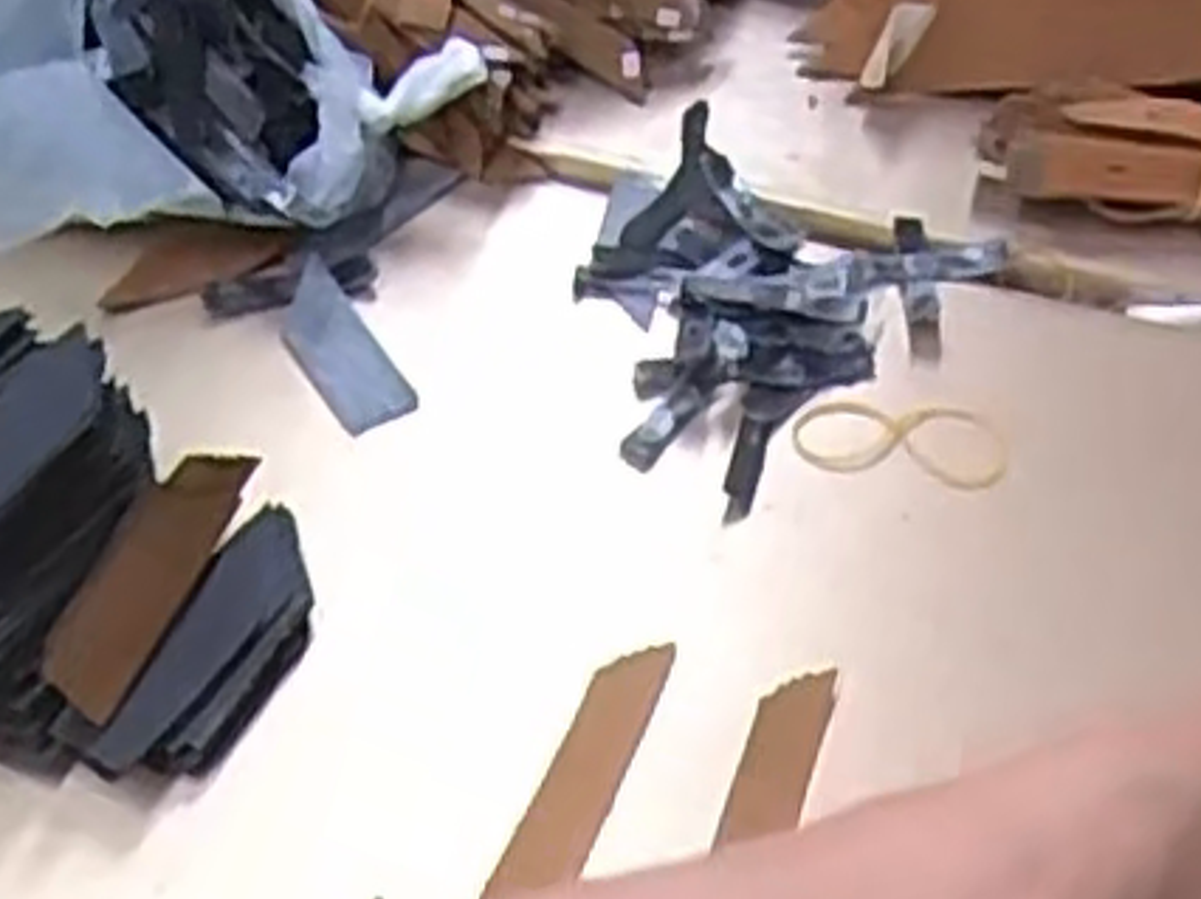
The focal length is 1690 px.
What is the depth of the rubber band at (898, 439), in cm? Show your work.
Endpoints: (789, 428), (1006, 456)
Actual size ≈ 6.2 cm
Size in the image = √((1006 − 789)² + (456 − 428)²) = 219 px
Depth = focal length × actual size ÷ size in the image = 1690 × 6.2 ÷ 219 = 47.8 cm
